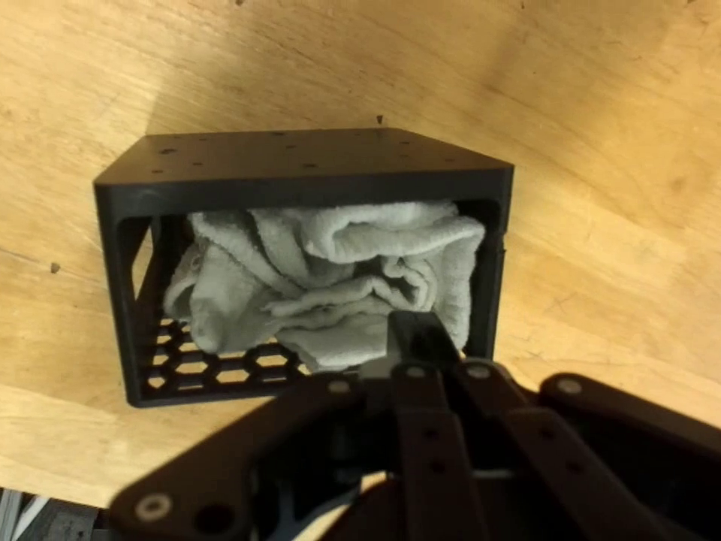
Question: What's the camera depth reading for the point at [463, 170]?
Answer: The point at [463, 170] sits about 17.9 centimetres away.

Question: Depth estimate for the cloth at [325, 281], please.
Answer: Depth: 20.5 centimetres.

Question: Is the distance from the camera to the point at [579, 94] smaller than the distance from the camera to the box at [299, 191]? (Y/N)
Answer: N.

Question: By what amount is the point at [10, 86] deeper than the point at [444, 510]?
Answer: That's about 17.7 centimetres.

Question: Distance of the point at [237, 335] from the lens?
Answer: The point at [237, 335] sits about 20.5 centimetres away.

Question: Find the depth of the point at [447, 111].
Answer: 31.2 centimetres from the camera.

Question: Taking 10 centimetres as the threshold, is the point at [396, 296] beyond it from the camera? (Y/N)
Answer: Y.

